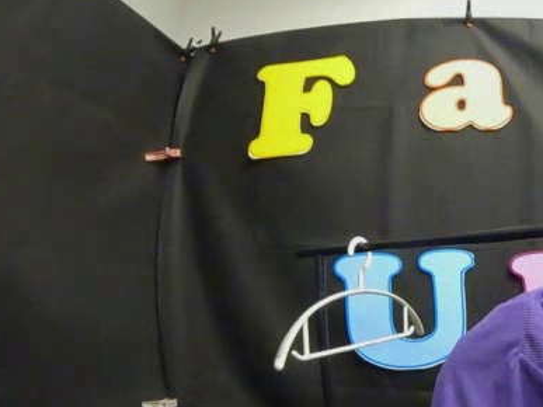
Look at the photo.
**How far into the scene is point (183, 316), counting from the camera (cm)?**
About 120.8 cm

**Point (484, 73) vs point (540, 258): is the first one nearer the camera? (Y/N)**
N

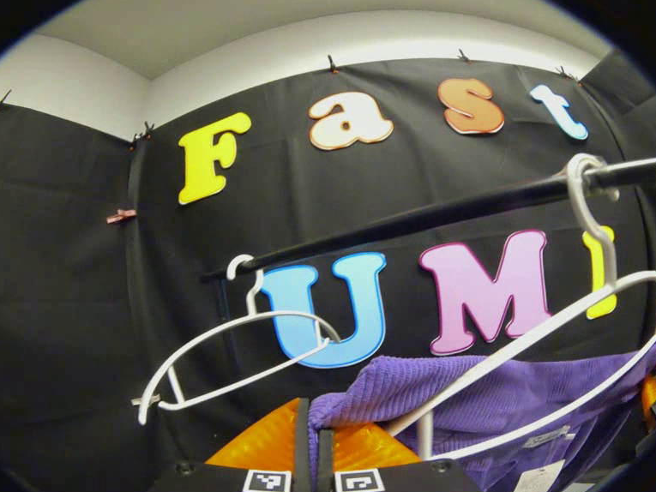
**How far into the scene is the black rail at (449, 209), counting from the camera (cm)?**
About 17.0 cm

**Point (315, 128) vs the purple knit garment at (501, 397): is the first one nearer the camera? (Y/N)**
N

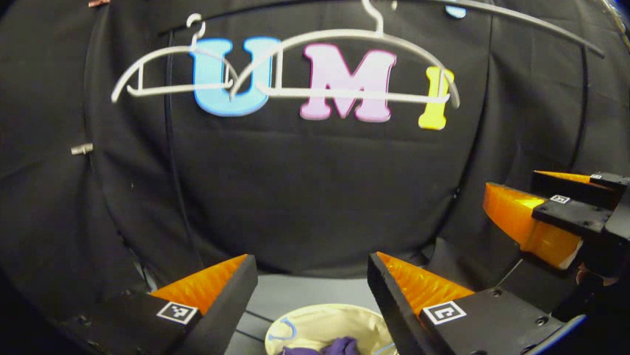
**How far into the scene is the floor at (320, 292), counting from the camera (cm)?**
About 113.8 cm

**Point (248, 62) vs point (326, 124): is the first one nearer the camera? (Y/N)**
Y

